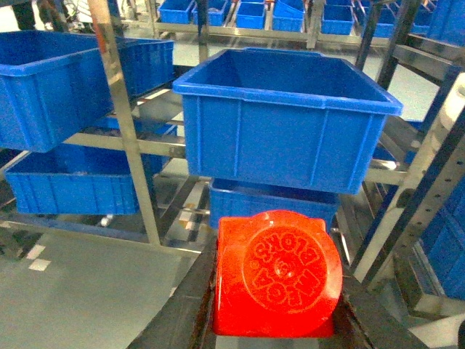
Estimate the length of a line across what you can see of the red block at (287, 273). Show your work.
Actual size ~ 3.0 cm
Edge pixels: (216, 271), (341, 276)
Size in the image = sqrt((341 - 216)**2 + (276 - 271)**2) = 125 px
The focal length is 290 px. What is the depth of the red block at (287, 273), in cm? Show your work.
Distance from the camera = focal length * actual size / size in the image = 290 * 3.0 / 125 = 7.0 cm
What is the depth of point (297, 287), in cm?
6.9
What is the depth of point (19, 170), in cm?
103.1
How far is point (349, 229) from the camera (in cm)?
107.3
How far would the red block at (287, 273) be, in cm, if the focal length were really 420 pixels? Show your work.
Distance from the camera = focal length * actual size / size in the image = 420 * 3.0 / 125 = 10.1 cm
